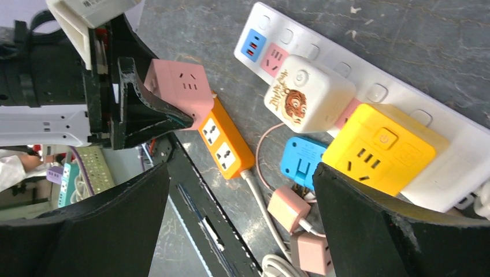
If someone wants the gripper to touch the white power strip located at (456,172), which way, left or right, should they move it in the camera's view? Right.
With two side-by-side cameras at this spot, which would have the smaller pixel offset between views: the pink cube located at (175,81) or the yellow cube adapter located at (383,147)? The pink cube.
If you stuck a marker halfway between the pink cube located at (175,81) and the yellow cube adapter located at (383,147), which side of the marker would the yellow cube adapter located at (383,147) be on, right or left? Right.
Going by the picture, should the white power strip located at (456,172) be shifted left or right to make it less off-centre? Left.
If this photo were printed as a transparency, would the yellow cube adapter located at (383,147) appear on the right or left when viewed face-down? Left.
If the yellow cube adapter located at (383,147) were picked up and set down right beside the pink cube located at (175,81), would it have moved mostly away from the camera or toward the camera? Away from the camera.
